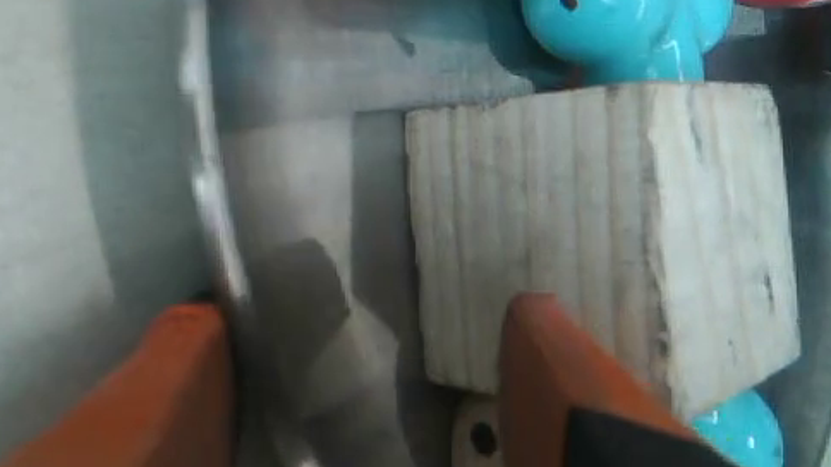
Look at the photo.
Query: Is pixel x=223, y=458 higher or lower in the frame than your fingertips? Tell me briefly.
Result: In the frame, pixel x=223, y=458 appears lower than the fingertips.
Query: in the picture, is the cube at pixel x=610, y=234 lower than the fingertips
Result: No.
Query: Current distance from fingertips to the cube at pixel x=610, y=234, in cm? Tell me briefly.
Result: The gap from the gripper tips to the cube at pixel x=610, y=234 is around 3.8 centimeters.
